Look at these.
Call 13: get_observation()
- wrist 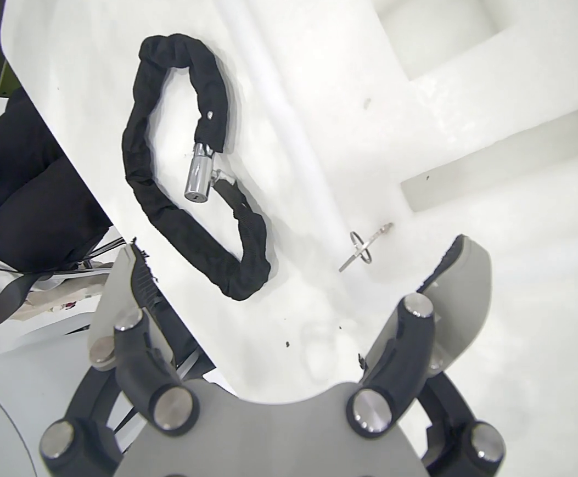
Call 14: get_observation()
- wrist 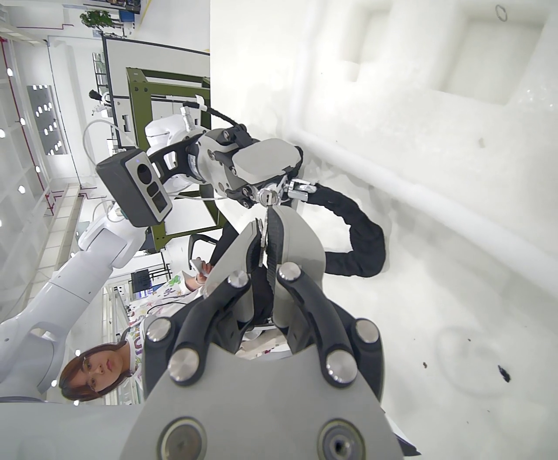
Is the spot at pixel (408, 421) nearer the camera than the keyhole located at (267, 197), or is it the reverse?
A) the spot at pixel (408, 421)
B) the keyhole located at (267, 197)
B
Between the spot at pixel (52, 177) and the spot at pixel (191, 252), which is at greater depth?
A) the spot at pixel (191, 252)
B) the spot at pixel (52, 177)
B
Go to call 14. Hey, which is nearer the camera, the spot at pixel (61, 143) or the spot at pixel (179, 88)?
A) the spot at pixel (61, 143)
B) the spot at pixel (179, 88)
B
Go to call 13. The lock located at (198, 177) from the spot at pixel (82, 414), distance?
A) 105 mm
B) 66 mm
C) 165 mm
C
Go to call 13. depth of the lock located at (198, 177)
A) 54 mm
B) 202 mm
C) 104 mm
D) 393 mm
B
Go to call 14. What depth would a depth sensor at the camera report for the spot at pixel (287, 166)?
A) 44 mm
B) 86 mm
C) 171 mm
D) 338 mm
C
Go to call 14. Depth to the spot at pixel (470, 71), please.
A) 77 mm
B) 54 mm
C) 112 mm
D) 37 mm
C
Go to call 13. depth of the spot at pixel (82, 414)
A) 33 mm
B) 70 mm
B
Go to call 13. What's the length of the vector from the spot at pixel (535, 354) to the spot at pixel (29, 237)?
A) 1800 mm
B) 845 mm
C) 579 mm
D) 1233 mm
B
